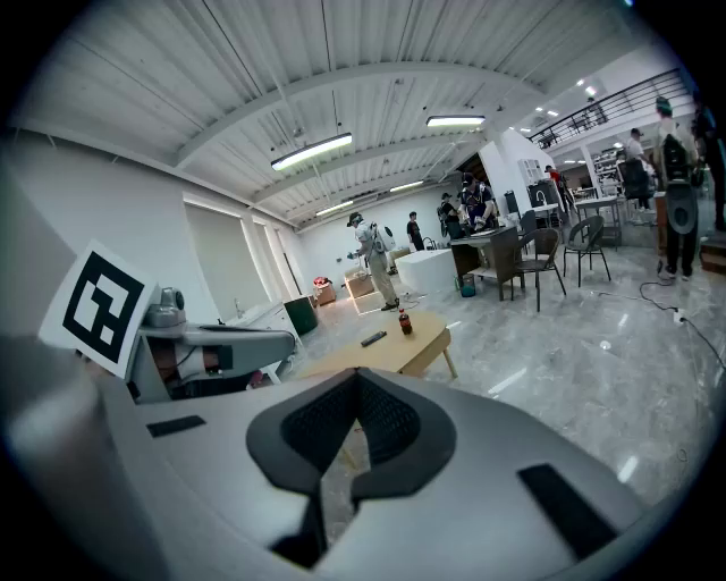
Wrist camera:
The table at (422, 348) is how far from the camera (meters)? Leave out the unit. 0.810
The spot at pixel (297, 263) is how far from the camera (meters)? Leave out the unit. 4.859
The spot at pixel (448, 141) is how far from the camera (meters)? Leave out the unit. 2.845
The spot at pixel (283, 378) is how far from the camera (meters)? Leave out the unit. 1.740
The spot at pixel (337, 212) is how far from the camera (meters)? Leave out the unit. 5.043
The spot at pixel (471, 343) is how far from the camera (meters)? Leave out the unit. 1.278
